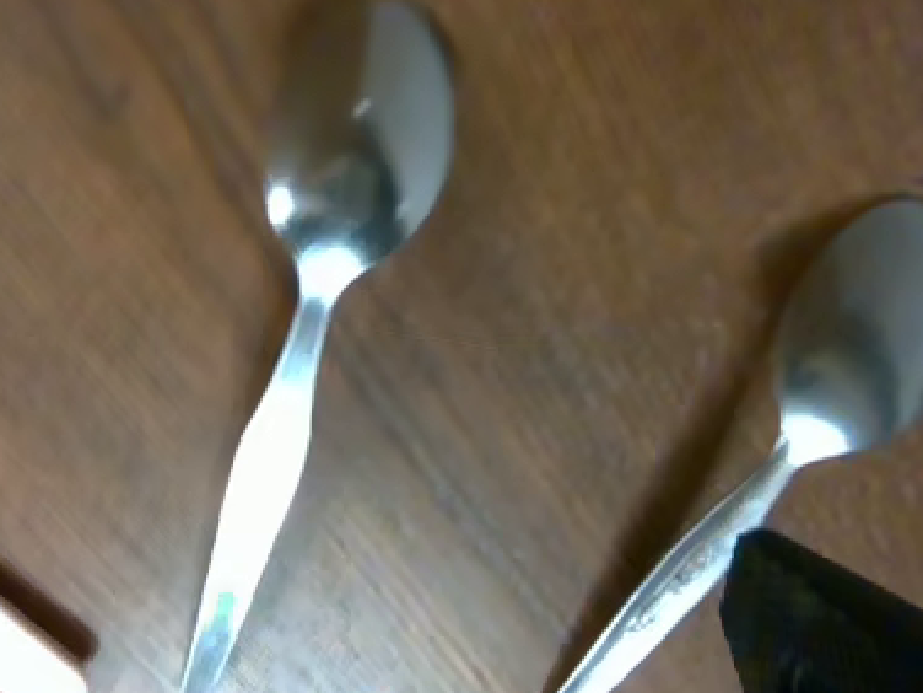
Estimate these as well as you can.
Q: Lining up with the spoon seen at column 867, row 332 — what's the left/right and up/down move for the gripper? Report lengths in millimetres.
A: right 91, up 5
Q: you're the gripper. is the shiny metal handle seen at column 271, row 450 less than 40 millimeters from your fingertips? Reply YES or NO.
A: NO
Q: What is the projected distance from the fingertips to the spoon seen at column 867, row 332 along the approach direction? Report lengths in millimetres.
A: 51
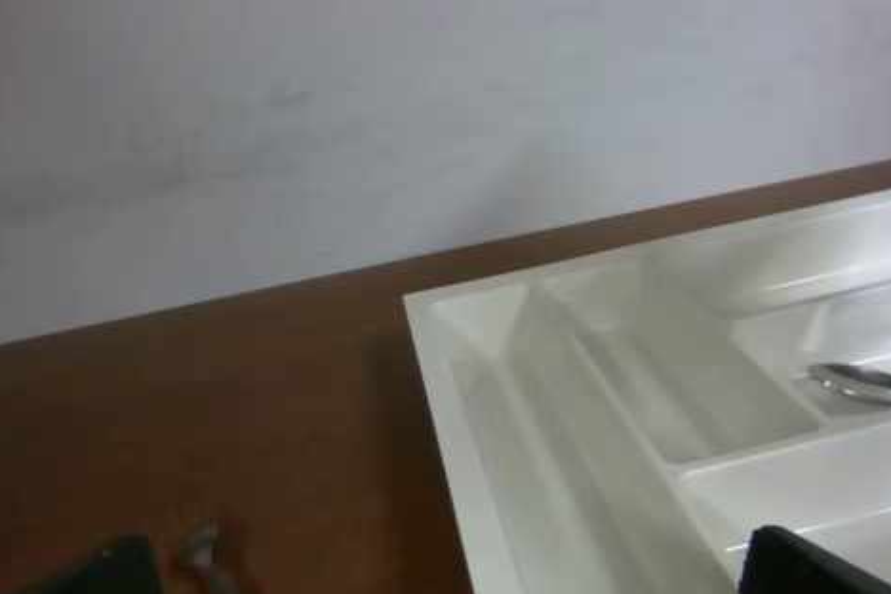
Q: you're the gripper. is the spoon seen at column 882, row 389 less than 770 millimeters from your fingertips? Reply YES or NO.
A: YES
